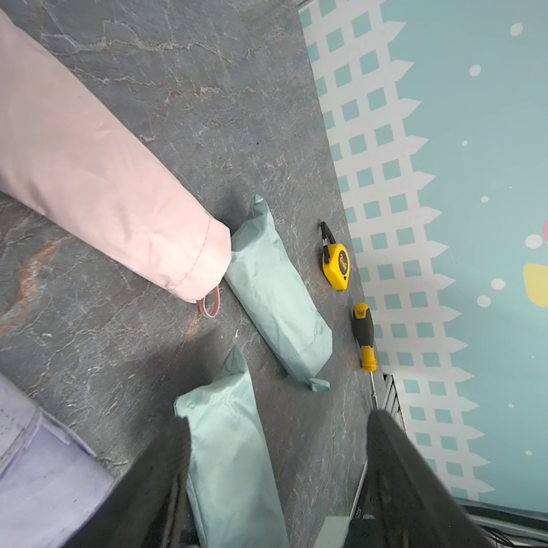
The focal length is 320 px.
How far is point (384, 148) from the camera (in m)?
0.593
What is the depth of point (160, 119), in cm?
25.7
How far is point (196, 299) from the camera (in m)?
0.225
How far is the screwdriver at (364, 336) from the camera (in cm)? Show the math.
Physical span ≈ 17.7 cm
Opposite edges: (358, 303), (377, 399)
Span in the image = √((377 - 358)² + (399 - 303)²) = 98 px
Distance from the camera = focal length · physical span / span in the image = 320 · 17.7 / 98 = 57.8 cm
